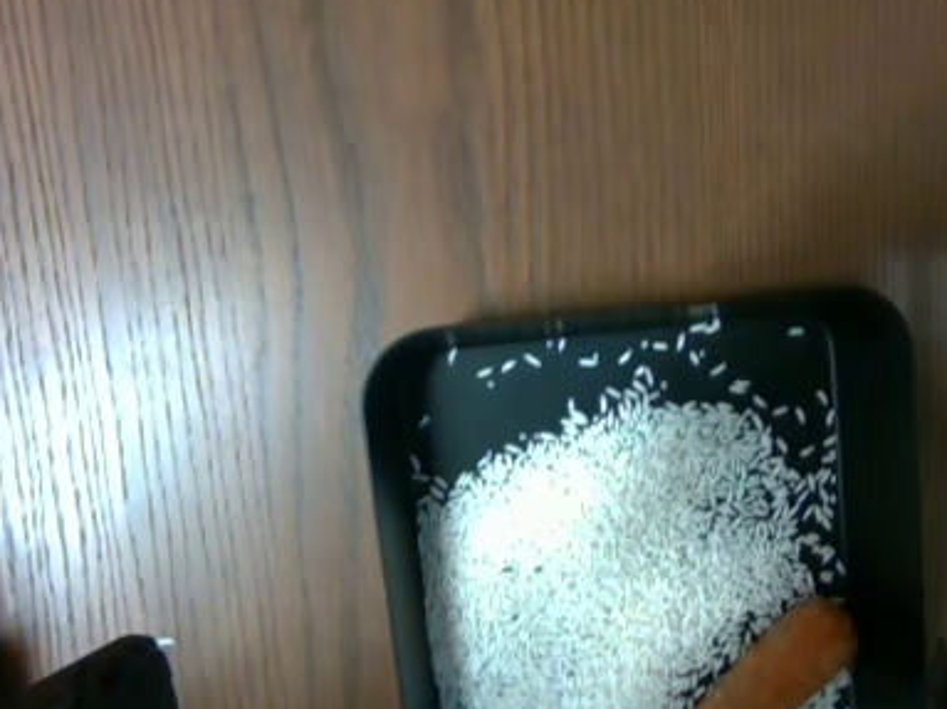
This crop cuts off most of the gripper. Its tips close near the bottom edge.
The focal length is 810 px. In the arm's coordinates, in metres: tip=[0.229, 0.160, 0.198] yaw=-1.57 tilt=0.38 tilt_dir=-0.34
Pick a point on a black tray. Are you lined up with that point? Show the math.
Black tray: at (824, 339)
Going straight down, the gripper lands at: (472, 424)
Offset right in the image ≈ 0.136 m
Offset up in the image ≈ 0.032 m
Image right, in the arm's axes = (cos(yaw), sin(yaw)) = (cos(-1.57), sin(-1.57)) = (0.001, -1.000)
Image up, in the arm's axes = (-sin(yaw), cos(yaw)) = (1.000, 0.001)
Move = offset right · image right + offset up · image up = 0.136 · (0.001, -1.000) + 0.032 · (1.000, 0.001) = (0.032, -0.136) m
Target = tip + move = (0.229, 0.160) + (0.032, -0.136) = (0.261, 0.024) m
Length of the move = √(0.032² + (-0.136)²) = 0.140 m
Lined up (within 0.02 m)? 0.140 ≥ 0.02, so no
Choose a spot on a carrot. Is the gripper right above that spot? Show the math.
Carrot: at (802, 650)
Going straight down, the gripper lands at: (472, 424)
Offset right in the image ≈ 0.122 m
Offset up in the image ≈ -0.083 m
Image right, in the arm's axes = (cos(yaw), sin(yaw)) = (cos(-1.57), sin(-1.57)) = (0.001, -1.000)
Image up, in the arm's axes = (-sin(yaw), cos(yaw)) = (1.000, 0.001)
Move = offset right · image right + offset up · image up = 0.122 · (0.001, -1.000) + (-0.083) · (1.000, 0.001) = (-0.083, -0.122) m
Target = tip + move = (0.229, 0.160) + (-0.083, -0.122) = (0.146, 0.038) m
Length of the move = √((-0.083)² + (-0.122)²) = 0.148 m
Lined up (within 0.02 m)? 0.148 ≥ 0.02, so no
